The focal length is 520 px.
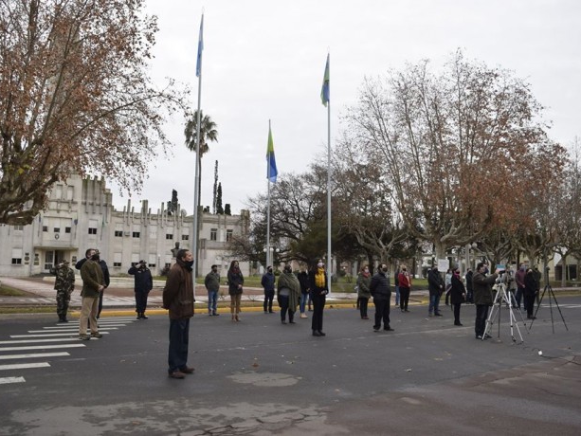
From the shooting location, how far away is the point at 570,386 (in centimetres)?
799

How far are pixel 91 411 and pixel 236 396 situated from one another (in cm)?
180

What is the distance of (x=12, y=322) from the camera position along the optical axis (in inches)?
581

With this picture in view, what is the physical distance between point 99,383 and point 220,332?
624 centimetres

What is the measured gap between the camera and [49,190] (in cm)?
2222

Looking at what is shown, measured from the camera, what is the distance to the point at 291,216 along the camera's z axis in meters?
49.7

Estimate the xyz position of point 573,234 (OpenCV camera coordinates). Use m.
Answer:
(24.42, 1.43, 45.34)

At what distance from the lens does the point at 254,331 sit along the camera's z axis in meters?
13.7

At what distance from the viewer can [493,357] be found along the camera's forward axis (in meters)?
10.5

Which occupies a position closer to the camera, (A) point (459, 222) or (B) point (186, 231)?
(A) point (459, 222)

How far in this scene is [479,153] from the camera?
32835mm

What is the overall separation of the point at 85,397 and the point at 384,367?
4.97 m

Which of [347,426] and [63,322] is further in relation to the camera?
[63,322]

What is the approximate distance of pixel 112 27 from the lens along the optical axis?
1810 cm

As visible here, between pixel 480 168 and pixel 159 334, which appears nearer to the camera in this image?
pixel 159 334

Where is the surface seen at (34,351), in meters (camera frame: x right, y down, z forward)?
(-4.82, 2.51, 9.65)

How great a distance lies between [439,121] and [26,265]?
52.0 metres

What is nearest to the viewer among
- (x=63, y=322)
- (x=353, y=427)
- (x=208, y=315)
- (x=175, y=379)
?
(x=353, y=427)

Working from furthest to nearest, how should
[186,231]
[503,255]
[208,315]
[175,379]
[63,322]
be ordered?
[186,231]
[503,255]
[208,315]
[63,322]
[175,379]

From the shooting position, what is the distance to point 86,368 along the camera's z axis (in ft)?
26.9

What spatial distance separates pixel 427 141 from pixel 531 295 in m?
16.5

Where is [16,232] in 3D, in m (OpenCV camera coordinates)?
(-32.86, 1.77, 61.42)

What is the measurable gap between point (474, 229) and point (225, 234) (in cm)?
4530
